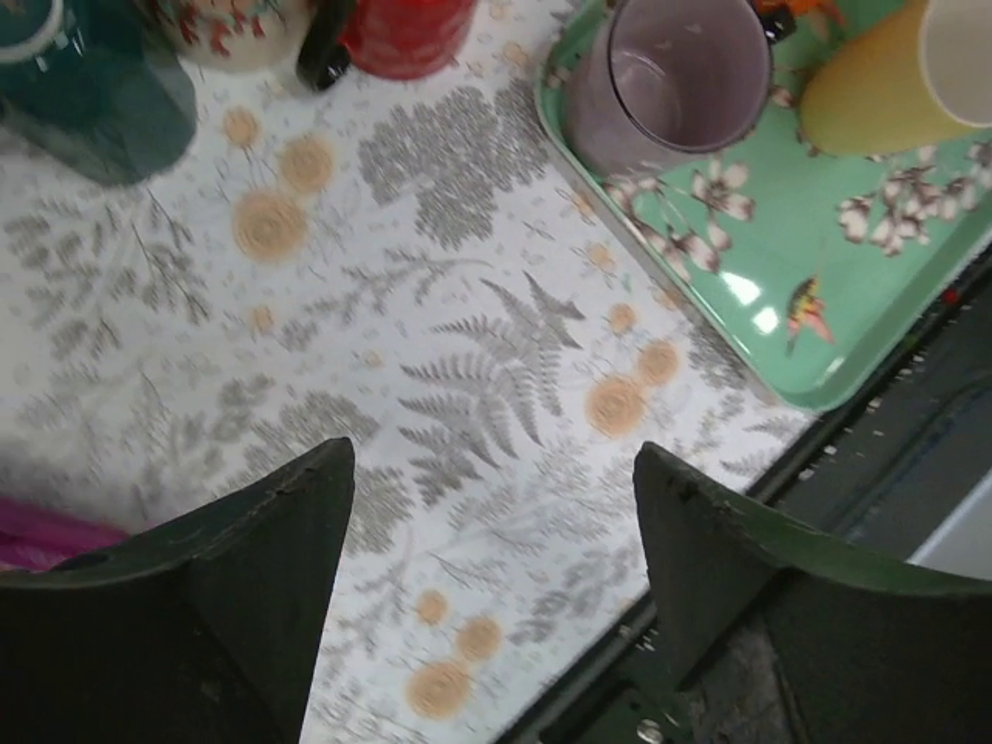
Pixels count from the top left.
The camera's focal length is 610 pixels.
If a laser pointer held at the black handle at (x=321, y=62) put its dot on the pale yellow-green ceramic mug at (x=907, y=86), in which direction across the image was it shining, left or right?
right
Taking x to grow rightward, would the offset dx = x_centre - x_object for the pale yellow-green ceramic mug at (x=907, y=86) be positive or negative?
negative
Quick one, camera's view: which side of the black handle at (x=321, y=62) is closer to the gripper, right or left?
right
